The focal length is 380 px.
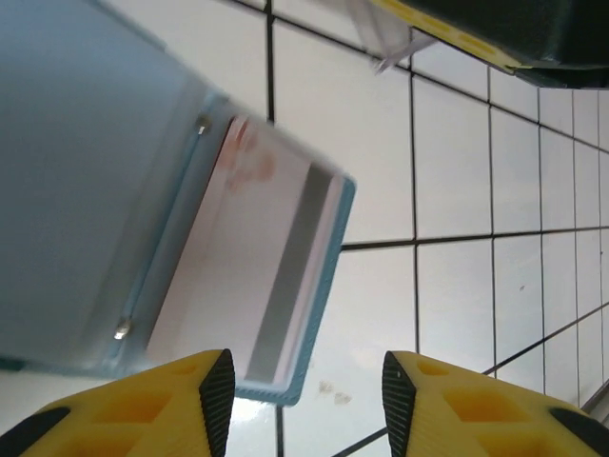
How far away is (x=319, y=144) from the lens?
174mm

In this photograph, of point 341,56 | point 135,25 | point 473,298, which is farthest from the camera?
point 473,298

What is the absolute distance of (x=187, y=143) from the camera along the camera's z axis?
13.5 cm

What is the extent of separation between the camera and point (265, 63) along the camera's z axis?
0.156 meters

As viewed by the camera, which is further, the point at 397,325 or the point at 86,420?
the point at 397,325

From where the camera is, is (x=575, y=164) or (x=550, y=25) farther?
(x=575, y=164)

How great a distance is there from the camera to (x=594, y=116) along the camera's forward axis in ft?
1.502

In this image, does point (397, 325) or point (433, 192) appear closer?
point (397, 325)

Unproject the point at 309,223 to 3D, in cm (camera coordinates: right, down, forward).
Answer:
(0.3, -0.3, 15.7)

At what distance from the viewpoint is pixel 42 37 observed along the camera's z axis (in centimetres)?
10.8

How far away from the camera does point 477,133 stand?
27.0 centimetres

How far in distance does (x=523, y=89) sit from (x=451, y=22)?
0.980 feet

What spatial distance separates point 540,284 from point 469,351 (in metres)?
0.137

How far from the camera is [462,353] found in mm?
255

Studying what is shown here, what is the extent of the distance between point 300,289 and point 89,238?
0.263 feet

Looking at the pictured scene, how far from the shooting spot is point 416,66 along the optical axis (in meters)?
0.222

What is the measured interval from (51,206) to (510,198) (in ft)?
1.023

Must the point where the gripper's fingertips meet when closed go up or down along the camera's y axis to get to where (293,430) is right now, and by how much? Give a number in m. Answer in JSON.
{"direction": "down", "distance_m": 0.053}

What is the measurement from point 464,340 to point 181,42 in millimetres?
243

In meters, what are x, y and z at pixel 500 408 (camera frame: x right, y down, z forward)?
(0.036, 0.032, 0.067)

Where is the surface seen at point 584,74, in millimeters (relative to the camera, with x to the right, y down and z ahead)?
(77, -42, 101)

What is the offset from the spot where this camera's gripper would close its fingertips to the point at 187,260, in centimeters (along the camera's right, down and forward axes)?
(-4.1, -2.4, 3.7)

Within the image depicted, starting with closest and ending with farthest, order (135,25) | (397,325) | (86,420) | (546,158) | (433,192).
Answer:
(86,420)
(135,25)
(397,325)
(433,192)
(546,158)

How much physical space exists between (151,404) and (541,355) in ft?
1.242

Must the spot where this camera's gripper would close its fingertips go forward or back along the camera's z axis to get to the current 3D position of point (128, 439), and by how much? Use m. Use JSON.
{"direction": "back", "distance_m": 0.036}

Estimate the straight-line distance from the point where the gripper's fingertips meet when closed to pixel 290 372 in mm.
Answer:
70

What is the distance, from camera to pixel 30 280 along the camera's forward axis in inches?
4.15
